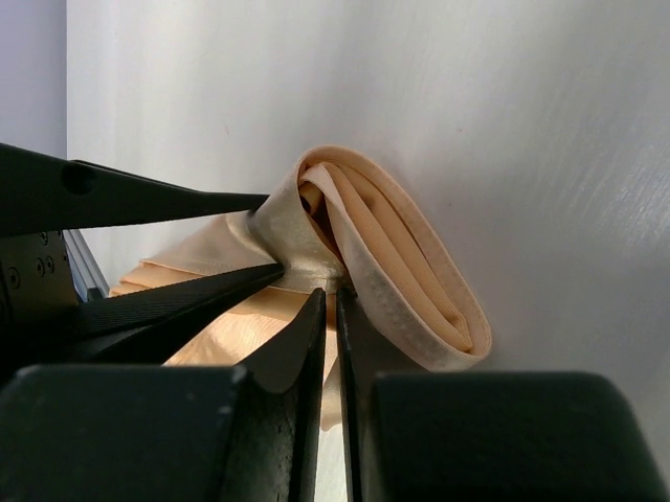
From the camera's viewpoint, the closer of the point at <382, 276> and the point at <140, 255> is the point at <382, 276>.
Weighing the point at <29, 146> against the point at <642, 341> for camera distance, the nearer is the point at <642, 341>.
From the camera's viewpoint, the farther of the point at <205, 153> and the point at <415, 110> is the point at <205, 153>.
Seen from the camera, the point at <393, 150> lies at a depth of 5.4in.
